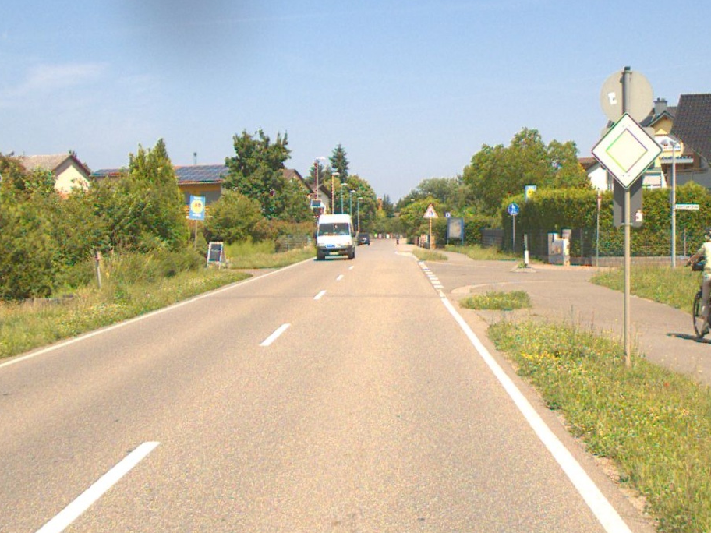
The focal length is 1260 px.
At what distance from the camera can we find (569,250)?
193ft

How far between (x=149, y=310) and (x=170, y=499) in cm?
1910

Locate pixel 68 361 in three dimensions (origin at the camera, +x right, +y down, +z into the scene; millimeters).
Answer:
(-3657, 1146, 16307)

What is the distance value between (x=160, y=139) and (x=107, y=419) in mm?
50022

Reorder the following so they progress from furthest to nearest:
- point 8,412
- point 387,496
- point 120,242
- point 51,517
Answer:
point 120,242 > point 8,412 > point 387,496 > point 51,517

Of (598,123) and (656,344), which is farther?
(656,344)

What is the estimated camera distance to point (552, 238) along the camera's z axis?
60080 mm

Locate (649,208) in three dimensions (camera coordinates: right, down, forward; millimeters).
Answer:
(13260, -2474, 56066)

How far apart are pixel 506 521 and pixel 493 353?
9.71m

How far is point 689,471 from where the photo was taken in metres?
7.60

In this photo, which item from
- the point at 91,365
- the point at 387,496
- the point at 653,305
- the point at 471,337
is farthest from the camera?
the point at 653,305

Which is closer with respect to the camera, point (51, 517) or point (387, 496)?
point (51, 517)

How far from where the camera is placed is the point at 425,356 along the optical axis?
52.5 ft

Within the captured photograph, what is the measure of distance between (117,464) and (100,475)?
38 cm

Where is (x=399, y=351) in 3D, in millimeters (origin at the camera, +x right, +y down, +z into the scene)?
(580, 1068, 16551)

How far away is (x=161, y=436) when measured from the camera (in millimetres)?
9696

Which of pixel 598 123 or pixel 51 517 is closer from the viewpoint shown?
pixel 51 517

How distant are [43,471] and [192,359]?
733 cm

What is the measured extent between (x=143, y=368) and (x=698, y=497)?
353 inches

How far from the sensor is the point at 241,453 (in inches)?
350

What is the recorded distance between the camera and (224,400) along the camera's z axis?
1178 centimetres

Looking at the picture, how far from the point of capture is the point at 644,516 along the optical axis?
6.84m

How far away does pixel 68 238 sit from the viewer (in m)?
35.2
